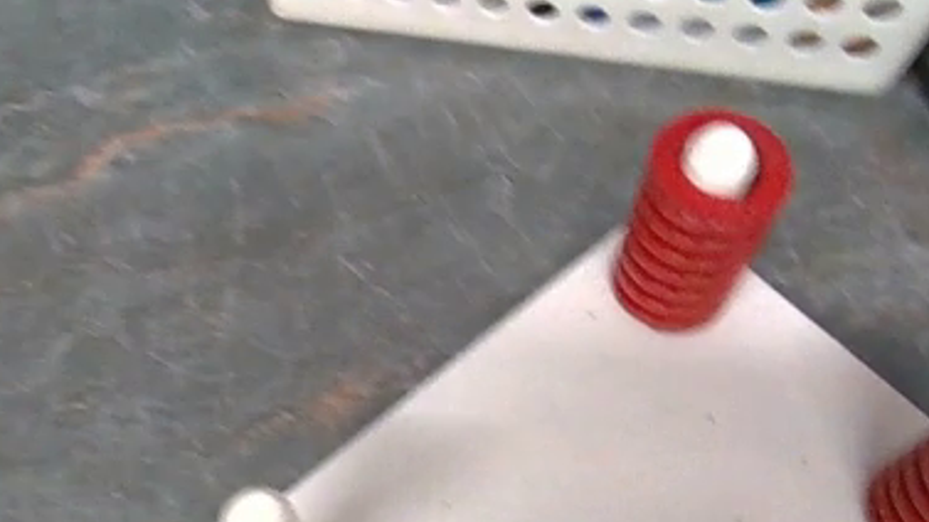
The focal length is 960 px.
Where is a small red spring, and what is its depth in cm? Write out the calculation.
Location: (691, 240)
Opposite edges: (638, 191), (757, 250)
Size in the image = √((757 - 638)² + (250 - 191)²) = 133 px
Real size ≈ 2.9 cm
Depth = focal length · real size / size in the image = 960 · 2.9 / 133 = 20.9 cm
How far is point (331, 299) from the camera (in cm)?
26.7
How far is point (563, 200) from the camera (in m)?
0.274
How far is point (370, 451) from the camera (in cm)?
23.0
